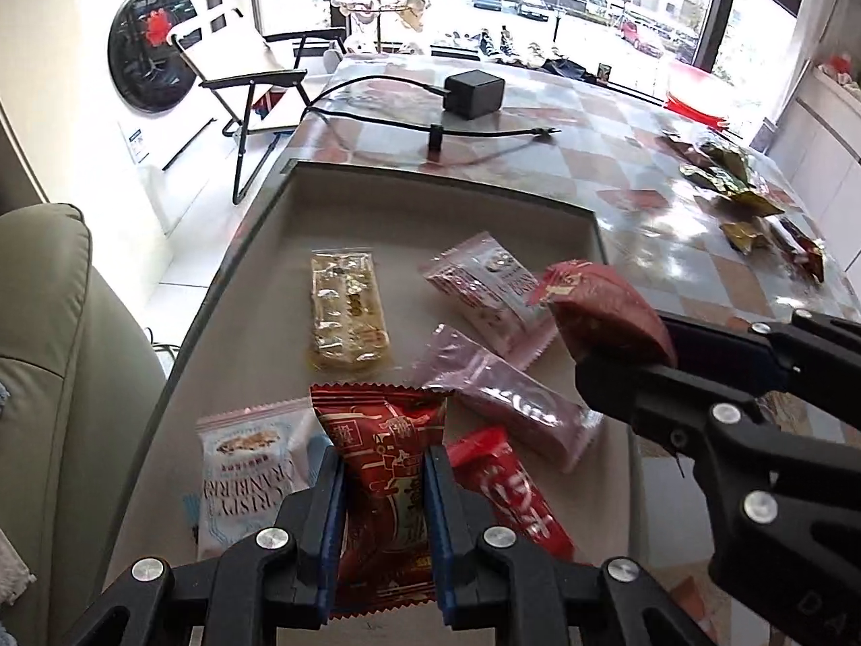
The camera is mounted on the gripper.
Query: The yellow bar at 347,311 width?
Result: About 3.7 cm, judging by the image.
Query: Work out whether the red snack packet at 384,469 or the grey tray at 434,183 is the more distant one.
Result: I think the grey tray.
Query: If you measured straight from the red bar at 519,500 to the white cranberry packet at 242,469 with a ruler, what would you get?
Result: Roughly 10.6 cm.
